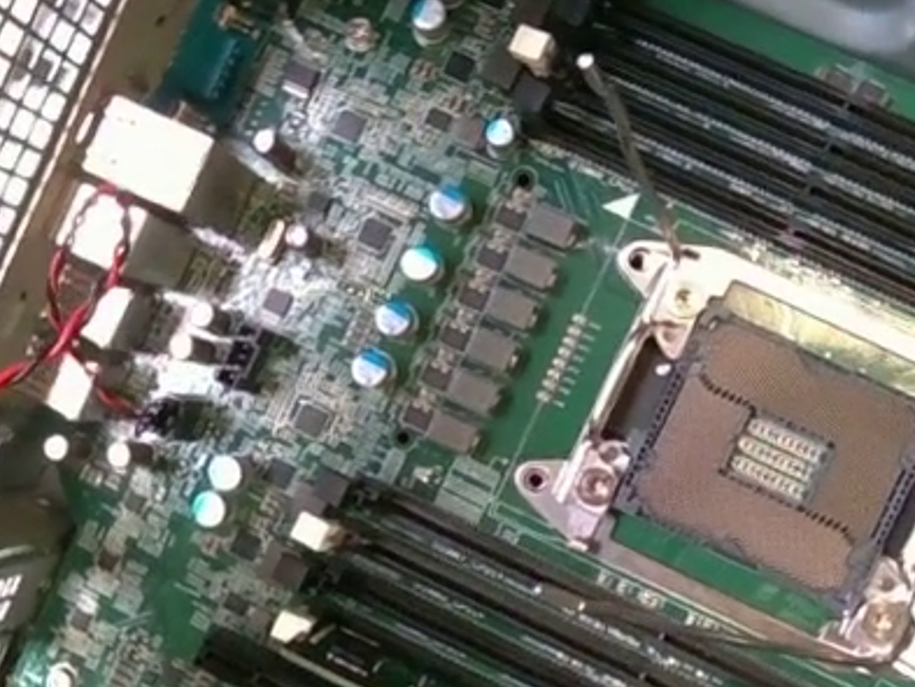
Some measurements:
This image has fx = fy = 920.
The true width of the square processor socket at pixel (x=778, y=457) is 5.8 cm.
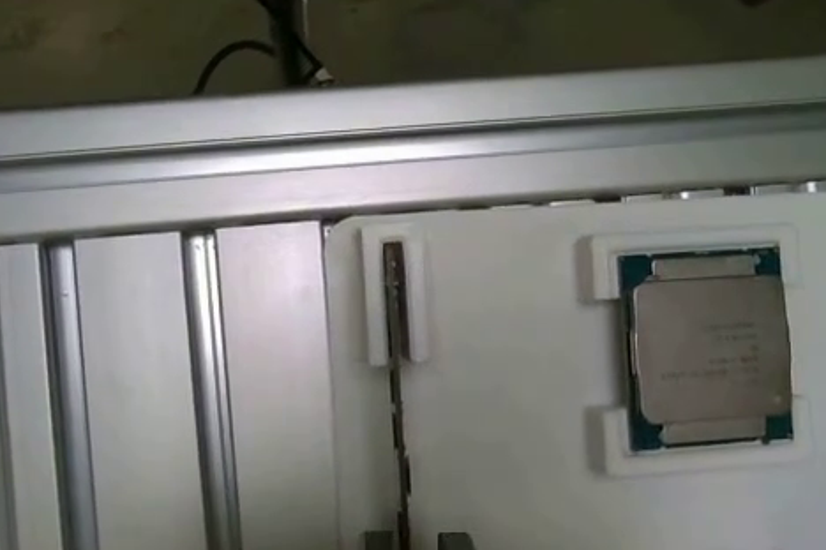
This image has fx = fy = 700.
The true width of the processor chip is 4.4 cm.
